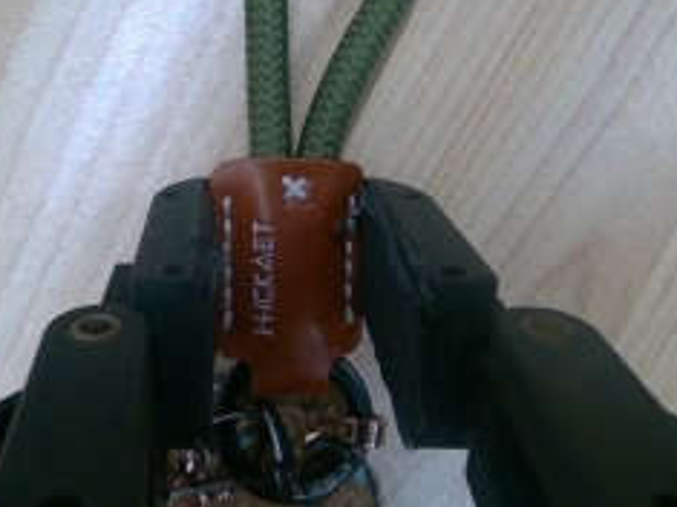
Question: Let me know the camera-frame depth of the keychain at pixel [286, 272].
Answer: Roughly 8.7 cm from the viewpoint.

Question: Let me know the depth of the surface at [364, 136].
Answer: Roughly 11.4 cm from the viewpoint.

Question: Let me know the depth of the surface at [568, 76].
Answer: Roughly 11.9 cm from the viewpoint.

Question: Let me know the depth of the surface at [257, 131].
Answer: Roughly 9.3 cm from the viewpoint.

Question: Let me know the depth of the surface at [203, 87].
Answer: Roughly 10.9 cm from the viewpoint.

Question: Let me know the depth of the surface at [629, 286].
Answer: Roughly 12.4 cm from the viewpoint.

